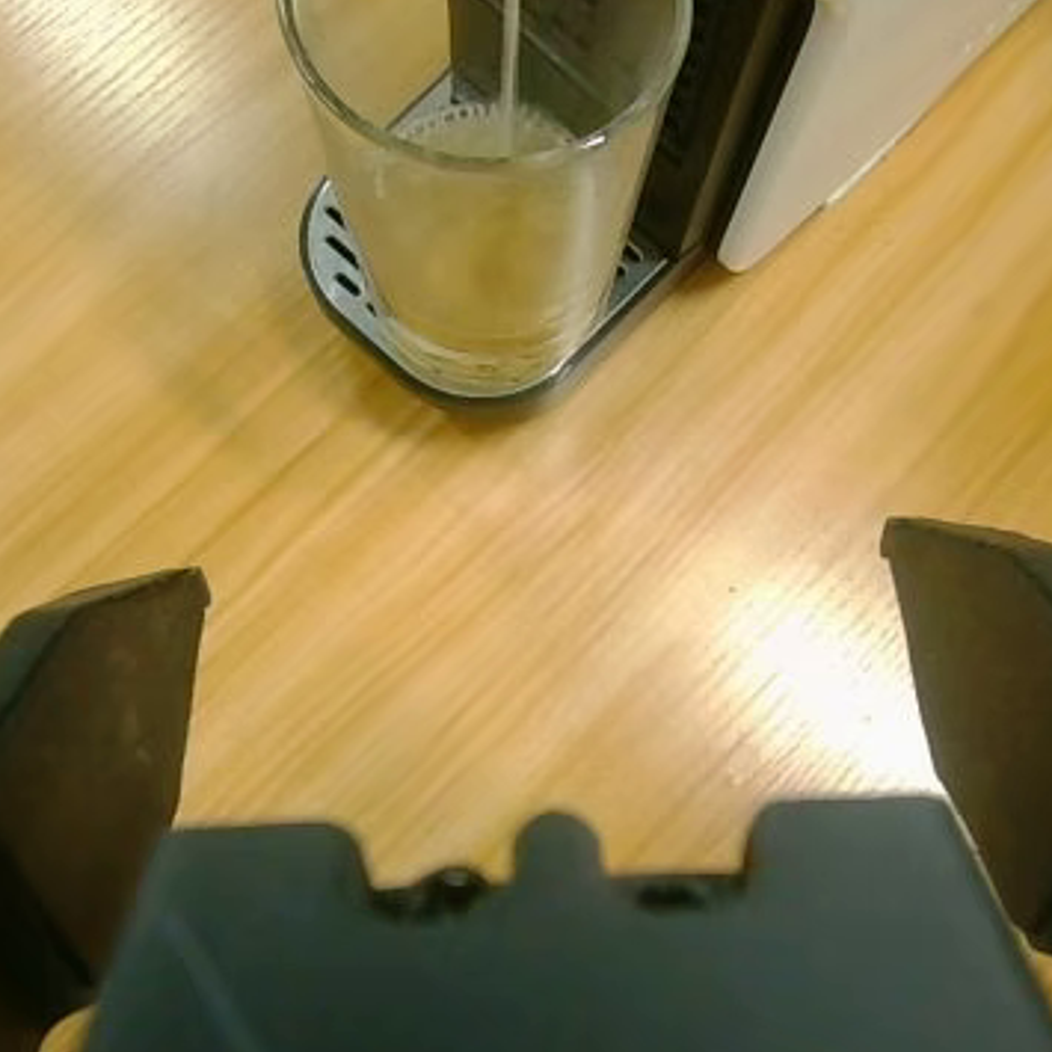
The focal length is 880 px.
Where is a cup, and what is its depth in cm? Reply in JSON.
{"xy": [487, 96], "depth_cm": 23.2}
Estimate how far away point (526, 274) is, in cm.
18.2
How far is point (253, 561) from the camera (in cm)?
24.1
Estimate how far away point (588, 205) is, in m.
0.17
